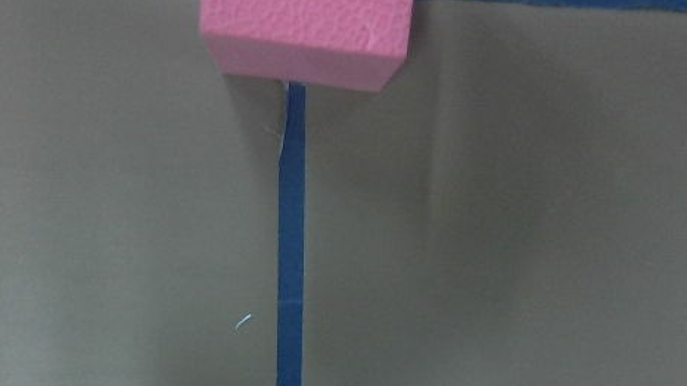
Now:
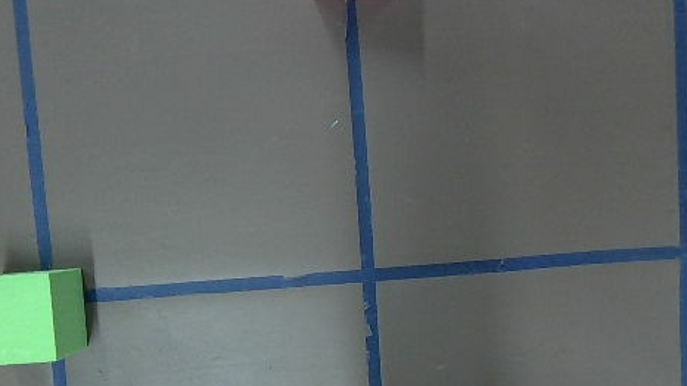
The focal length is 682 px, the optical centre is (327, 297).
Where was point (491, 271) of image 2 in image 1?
out of view
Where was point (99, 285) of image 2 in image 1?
out of view
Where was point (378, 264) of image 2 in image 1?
out of view
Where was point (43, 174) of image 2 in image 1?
out of view
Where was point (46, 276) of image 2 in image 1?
out of view
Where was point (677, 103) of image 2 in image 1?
out of view
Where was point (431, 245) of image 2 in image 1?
out of view
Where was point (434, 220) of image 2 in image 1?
out of view
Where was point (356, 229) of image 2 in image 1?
out of view
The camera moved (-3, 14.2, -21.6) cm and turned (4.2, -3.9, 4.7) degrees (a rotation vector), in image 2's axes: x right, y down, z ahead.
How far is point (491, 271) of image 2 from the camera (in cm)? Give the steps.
Match in image 1: out of view, so can't triangulate
Depth by eye ≈ 51.6 cm
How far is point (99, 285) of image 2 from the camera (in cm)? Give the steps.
Match in image 1: out of view, so can't triangulate
Depth by eye ≈ 51.6 cm
